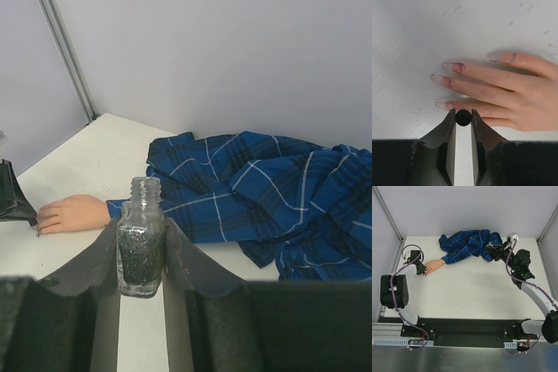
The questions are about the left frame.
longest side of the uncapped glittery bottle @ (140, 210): 4.7 centimeters
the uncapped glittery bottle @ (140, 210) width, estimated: 1.8 centimeters
